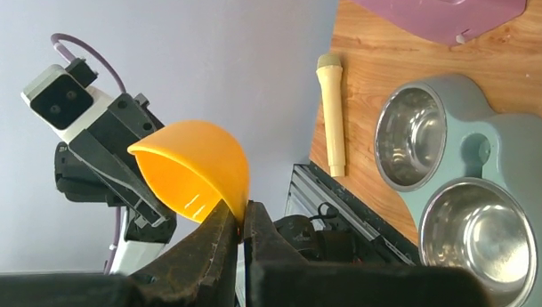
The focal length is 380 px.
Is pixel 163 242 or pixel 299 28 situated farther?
pixel 299 28

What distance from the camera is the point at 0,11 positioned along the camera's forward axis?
2.161ft

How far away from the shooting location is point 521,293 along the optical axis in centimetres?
32.4

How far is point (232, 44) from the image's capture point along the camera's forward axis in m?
0.792

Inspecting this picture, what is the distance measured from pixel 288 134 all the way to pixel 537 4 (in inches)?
22.26

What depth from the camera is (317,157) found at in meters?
0.816

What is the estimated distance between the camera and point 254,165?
35.19 inches

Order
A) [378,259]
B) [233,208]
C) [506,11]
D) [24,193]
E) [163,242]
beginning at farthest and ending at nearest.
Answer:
[24,193] > [378,259] > [163,242] > [506,11] > [233,208]

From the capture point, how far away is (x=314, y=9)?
81.5cm

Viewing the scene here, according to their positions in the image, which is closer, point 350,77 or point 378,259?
point 378,259

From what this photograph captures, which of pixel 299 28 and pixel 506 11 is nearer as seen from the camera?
pixel 506 11

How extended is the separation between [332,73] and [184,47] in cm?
30.0

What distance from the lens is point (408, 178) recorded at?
1.609ft

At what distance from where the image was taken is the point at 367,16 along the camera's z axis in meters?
0.672

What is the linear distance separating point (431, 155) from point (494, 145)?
13.1 centimetres

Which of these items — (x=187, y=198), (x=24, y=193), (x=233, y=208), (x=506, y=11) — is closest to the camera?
(x=233, y=208)

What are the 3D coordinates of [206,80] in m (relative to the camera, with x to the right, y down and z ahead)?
(-0.137, -0.153, 0.801)

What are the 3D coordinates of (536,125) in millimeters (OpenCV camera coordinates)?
(246, -26, 361)

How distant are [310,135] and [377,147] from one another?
0.390 meters

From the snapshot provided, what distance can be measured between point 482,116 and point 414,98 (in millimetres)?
100

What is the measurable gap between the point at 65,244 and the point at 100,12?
498 mm

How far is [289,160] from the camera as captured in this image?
91.6 cm

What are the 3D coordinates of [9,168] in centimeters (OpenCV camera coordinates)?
(-52.5, 3.0, 74.1)
